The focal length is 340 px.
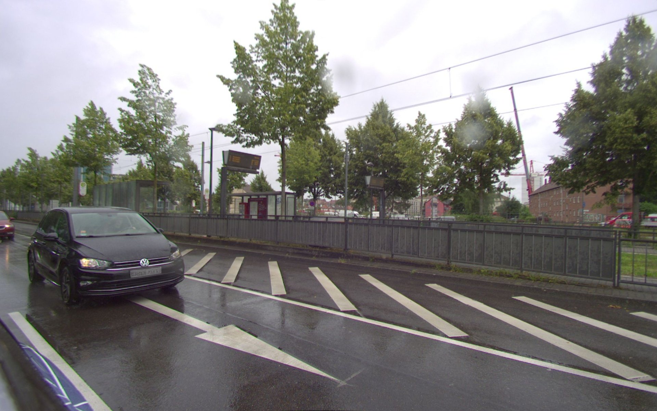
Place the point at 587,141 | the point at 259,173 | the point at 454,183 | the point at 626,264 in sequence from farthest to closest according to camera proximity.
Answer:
the point at 454,183 > the point at 587,141 > the point at 259,173 > the point at 626,264

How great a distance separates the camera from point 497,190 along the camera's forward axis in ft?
105

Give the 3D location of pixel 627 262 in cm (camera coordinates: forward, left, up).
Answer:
(568, -506, -94)

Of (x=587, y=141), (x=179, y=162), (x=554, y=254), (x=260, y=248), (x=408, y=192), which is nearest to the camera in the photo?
(x=554, y=254)

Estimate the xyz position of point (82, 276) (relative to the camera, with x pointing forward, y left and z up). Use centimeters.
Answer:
(560, 396, -116)

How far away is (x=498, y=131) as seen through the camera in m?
27.8

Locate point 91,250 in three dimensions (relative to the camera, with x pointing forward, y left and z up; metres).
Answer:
(5.76, 3.90, -0.76)

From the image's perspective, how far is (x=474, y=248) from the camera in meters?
7.23

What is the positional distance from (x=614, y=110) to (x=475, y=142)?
9406mm

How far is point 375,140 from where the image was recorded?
33116 millimetres

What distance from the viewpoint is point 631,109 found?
19634 millimetres

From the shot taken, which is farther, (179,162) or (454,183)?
(454,183)

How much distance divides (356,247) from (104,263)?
5.74 meters

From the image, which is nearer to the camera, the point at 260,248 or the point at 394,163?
the point at 260,248

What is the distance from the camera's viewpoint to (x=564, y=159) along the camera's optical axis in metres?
26.1

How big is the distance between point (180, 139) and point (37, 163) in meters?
28.6

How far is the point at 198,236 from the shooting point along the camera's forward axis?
14.9 metres

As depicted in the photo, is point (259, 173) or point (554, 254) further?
point (259, 173)

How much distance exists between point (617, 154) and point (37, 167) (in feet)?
178

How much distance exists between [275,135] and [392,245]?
493cm

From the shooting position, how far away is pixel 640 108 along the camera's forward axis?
21251 millimetres

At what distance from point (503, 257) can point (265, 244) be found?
23.8ft

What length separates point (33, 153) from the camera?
37196 millimetres
